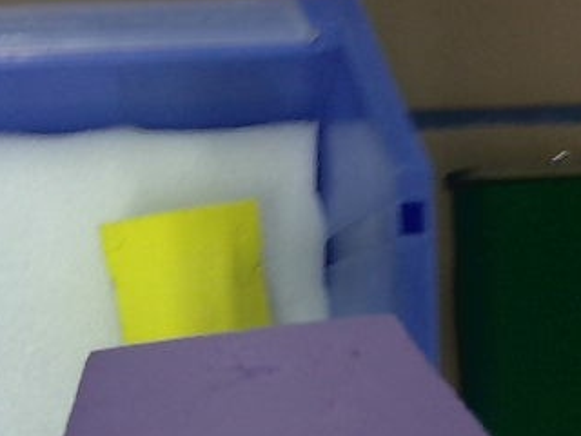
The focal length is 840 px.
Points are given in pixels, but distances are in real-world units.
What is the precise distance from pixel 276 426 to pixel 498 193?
0.245 m

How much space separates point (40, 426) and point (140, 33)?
0.562ft

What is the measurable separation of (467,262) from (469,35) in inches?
5.24

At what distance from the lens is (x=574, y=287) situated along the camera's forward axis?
347 millimetres

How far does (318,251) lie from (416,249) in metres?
0.108

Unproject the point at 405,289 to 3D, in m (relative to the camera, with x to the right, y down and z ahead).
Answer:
(0.036, 0.023, 0.270)

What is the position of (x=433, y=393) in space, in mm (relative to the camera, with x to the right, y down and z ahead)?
(21, 26, 125)

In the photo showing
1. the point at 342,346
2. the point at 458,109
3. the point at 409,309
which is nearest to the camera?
the point at 342,346

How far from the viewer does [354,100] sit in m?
0.323

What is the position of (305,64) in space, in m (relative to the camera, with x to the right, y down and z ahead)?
(0.006, -0.064, 0.353)

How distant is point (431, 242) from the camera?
271 mm

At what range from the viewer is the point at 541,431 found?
0.339m

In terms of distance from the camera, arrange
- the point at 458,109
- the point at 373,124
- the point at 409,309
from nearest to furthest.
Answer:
the point at 409,309 → the point at 373,124 → the point at 458,109

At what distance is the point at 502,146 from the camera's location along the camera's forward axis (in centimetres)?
42.3

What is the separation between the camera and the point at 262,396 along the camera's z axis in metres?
0.129

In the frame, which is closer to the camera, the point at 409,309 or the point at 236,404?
the point at 236,404

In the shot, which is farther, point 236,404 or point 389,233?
point 389,233

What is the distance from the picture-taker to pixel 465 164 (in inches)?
16.53

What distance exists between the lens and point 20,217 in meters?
0.359

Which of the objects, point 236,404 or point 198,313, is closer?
point 236,404

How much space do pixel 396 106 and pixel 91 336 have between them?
0.163m

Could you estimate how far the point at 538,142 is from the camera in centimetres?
42.5

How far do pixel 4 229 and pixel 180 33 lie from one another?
0.375 ft
